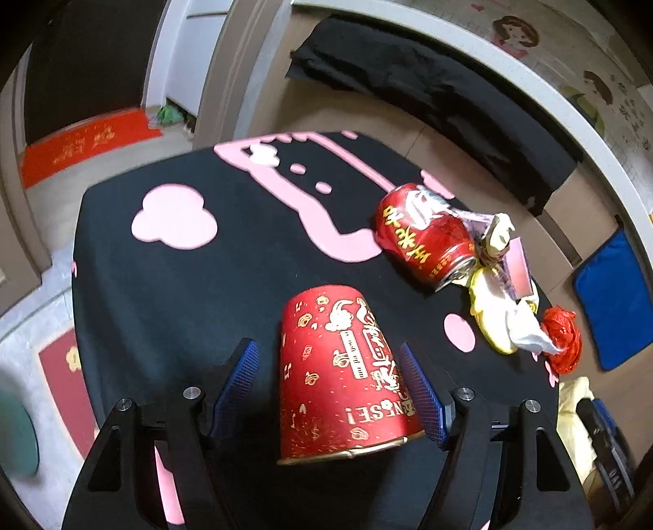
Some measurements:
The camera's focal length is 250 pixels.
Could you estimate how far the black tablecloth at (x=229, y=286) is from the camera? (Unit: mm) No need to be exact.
162 mm
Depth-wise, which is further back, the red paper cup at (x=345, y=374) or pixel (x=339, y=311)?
pixel (x=339, y=311)
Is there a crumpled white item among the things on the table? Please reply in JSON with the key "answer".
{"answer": "yes"}
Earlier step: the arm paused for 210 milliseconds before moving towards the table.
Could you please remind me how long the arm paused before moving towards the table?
210 milliseconds
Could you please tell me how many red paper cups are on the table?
One
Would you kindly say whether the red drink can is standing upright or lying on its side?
Lying on its side
